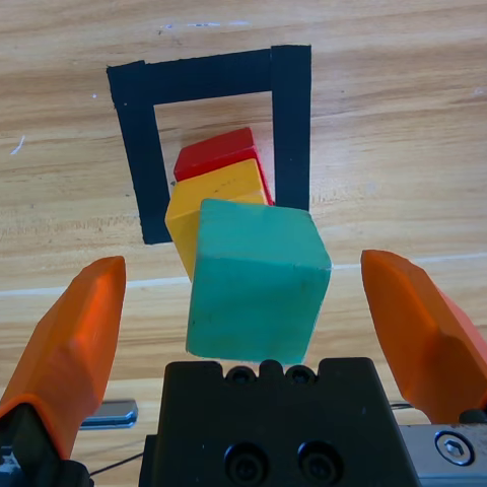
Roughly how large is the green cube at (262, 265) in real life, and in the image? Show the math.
Real size ~ 5.2 cm
Edges: (252, 360), (269, 206)
Size in pixels = sqrt((269 - 252)**2 + (360 - 206)**2) = 155 px
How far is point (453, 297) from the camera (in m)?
0.27
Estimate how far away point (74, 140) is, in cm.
21.9
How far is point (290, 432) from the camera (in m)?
0.07
